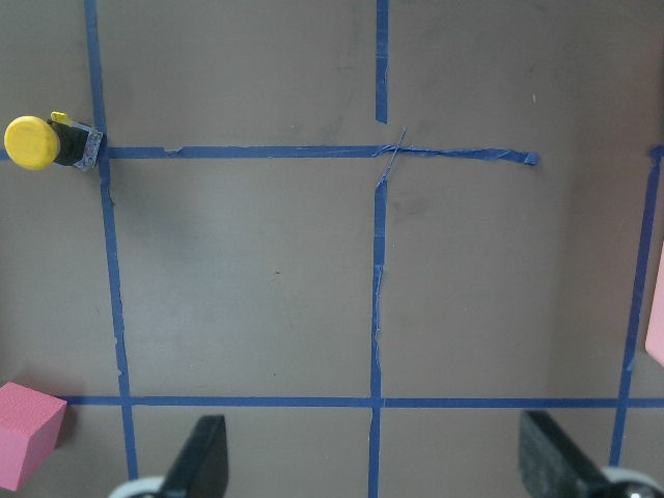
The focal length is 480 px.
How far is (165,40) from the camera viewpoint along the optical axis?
0.400 meters

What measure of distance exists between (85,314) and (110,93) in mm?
203

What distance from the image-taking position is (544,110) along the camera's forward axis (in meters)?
0.404

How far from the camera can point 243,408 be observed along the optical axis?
0.466 m

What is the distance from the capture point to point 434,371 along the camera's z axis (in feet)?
1.491

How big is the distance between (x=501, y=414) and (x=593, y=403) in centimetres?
8.8

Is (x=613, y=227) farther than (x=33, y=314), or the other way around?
(x=33, y=314)

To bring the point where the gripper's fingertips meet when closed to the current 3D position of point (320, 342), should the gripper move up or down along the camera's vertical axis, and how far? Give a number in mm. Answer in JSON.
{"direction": "down", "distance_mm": 28}

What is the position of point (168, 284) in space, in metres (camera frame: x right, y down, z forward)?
(-0.151, 0.031, 0.443)

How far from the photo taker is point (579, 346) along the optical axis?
0.446 metres

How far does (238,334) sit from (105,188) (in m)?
0.177

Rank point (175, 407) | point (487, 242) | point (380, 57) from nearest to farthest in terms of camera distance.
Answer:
point (380, 57) < point (487, 242) < point (175, 407)

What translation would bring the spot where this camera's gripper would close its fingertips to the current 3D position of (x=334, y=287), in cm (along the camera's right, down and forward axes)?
(-1.1, -2.4, 28.0)

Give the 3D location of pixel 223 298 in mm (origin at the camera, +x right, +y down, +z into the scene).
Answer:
(-101, 44, 444)

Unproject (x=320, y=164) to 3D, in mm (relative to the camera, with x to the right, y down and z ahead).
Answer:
(-11, -75, 417)

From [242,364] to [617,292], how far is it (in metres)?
0.352

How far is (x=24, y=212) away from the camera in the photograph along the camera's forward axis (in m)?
0.432

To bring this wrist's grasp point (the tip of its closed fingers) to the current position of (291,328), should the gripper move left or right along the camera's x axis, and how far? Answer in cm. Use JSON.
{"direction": "left", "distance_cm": 5.2}

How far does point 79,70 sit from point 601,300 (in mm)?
500

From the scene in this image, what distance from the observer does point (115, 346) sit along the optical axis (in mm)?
456

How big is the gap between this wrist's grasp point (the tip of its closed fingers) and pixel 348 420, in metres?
0.324

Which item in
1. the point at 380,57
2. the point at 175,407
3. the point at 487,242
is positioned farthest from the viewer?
the point at 175,407

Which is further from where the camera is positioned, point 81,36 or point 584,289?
point 584,289

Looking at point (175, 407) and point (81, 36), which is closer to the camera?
point (81, 36)

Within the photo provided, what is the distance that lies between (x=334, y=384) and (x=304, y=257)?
126mm

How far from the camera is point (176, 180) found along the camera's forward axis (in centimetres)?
42.3

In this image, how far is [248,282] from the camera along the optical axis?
0.441 metres
